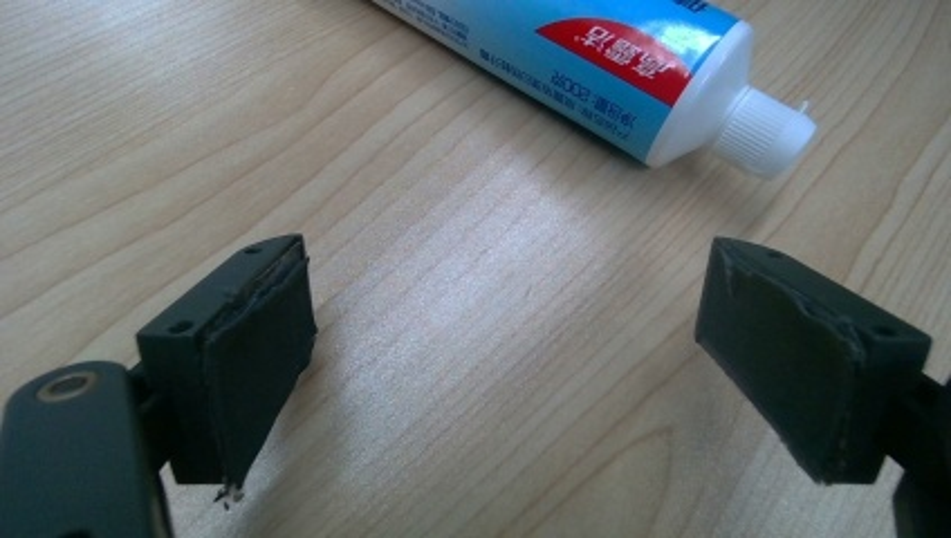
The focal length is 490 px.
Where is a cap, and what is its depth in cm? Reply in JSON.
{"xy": [768, 131], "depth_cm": 10.9}
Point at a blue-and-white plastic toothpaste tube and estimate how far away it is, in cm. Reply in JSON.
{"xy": [635, 63], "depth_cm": 10.9}
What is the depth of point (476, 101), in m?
0.140
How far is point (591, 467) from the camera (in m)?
0.101
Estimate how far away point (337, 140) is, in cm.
13.0
